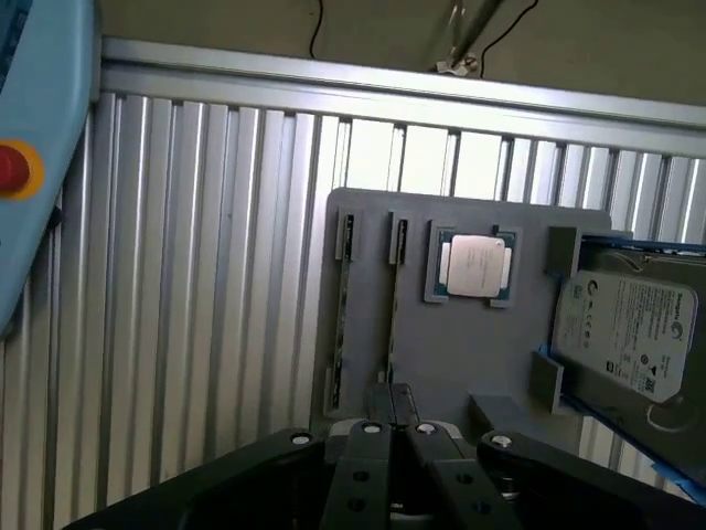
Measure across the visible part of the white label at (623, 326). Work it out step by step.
True span: about 5.9 cm
Opposite edges: (614, 380), (632, 277)
Span in the image = sqrt((632 - 614)^2 + (380 - 277)^2) = 105 px
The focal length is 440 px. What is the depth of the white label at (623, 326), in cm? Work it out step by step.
Distance from the camera = focal length * true span / span in the image = 440 * 5.9 / 105 = 24.7 cm
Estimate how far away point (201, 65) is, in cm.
30.3
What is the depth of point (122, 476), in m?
0.332
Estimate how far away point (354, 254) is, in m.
0.291
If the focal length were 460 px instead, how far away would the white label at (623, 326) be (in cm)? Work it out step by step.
Distance from the camera = focal length * true span / span in the image = 460 * 5.9 / 105 = 25.8 cm
